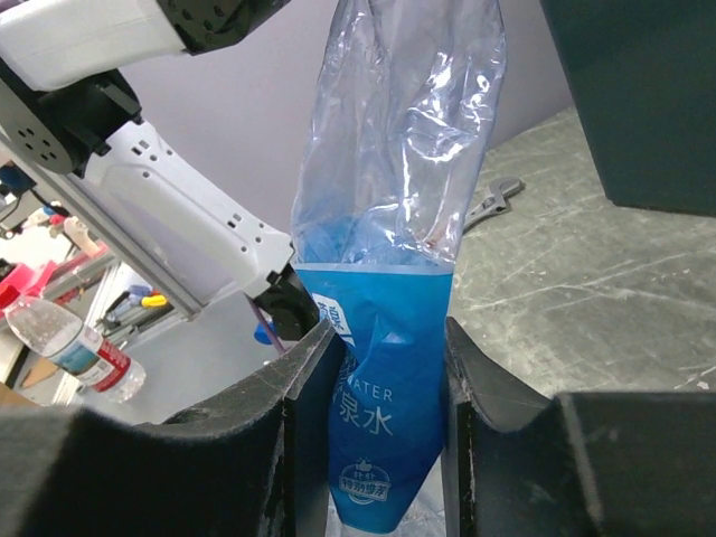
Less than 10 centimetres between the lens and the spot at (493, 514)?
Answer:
yep
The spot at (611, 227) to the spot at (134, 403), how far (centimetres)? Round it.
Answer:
71
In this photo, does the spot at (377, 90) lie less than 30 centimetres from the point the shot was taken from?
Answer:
yep
